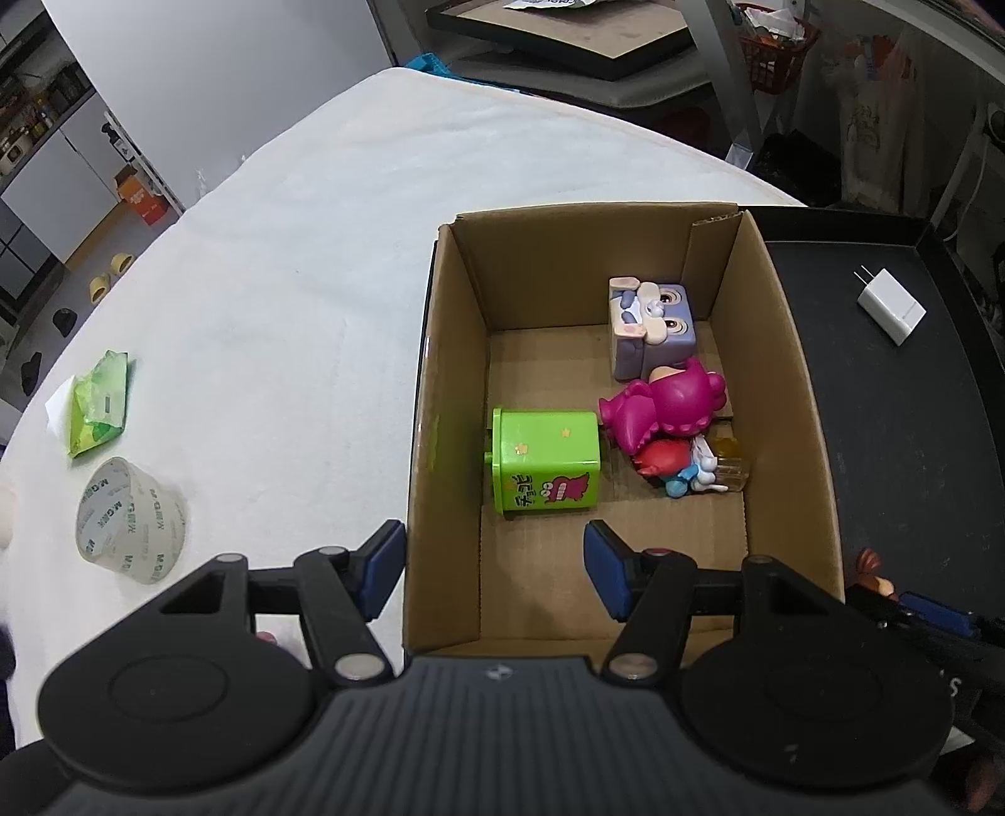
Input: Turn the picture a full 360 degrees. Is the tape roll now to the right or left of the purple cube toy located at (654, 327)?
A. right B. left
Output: B
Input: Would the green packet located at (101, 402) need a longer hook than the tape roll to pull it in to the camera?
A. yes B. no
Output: A
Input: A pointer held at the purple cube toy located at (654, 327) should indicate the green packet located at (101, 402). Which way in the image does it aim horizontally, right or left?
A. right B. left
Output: B
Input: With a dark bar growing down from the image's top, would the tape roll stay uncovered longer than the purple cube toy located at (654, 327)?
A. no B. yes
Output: B
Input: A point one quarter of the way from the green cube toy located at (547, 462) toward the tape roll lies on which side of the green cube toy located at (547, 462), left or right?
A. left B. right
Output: A
